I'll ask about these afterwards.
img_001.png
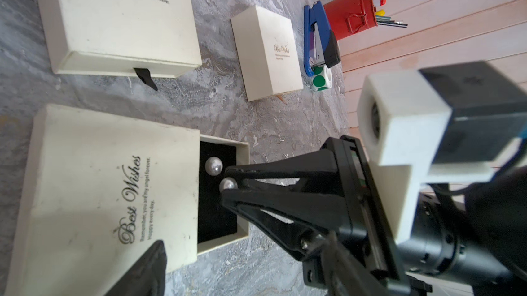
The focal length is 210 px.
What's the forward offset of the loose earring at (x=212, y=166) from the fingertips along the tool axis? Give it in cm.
6.3 cm.
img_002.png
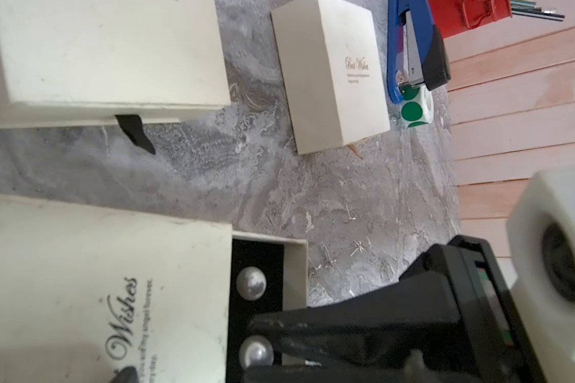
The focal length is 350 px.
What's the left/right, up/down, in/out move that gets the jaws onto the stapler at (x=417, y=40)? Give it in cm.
Head 16.6 cm right, 4.2 cm up and 35.3 cm forward.
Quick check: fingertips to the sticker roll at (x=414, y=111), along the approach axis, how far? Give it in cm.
Looks like 34.0 cm.
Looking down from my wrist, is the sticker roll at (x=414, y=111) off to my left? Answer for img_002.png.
no
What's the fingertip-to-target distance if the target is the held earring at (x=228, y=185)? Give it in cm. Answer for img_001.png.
I'd put it at 5.8 cm.
